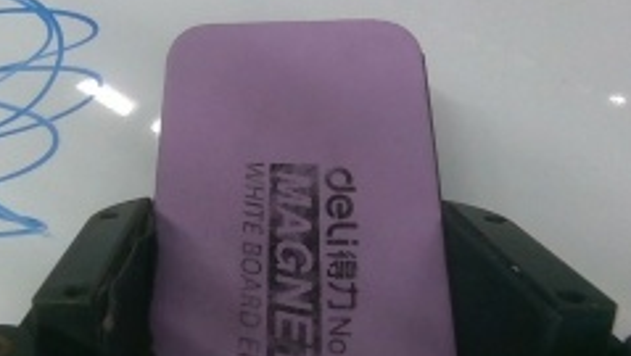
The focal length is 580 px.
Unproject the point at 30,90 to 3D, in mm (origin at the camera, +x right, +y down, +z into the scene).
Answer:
(-73, -23, 140)

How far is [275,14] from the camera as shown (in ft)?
0.506

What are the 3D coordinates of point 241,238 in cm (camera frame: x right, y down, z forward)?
(-1.1, 0.9, 8.5)

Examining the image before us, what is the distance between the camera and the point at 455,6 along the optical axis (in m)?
0.158

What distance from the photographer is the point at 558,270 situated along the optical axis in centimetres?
7.5

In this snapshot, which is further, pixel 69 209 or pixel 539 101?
pixel 539 101

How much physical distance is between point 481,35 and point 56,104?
109mm

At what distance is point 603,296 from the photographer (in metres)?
0.070

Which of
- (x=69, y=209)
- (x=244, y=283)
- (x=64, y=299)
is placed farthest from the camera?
(x=69, y=209)

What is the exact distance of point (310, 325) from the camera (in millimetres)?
81

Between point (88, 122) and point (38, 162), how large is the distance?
0.016 m

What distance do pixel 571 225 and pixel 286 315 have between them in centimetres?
8.0

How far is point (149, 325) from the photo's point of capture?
7.9 centimetres

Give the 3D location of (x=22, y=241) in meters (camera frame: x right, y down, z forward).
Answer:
(-0.067, 0.014, 0.123)

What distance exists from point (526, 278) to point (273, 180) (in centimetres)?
3.7

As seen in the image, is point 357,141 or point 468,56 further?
point 468,56

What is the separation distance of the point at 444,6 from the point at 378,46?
0.220 ft

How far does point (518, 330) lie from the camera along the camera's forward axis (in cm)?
7.2

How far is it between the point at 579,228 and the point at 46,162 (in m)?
0.123

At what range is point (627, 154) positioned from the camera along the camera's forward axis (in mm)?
142

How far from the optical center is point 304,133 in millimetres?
92

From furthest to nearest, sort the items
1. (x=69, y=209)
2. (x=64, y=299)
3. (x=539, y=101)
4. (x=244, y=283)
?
(x=539, y=101) → (x=69, y=209) → (x=244, y=283) → (x=64, y=299)

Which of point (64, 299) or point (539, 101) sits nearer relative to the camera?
point (64, 299)
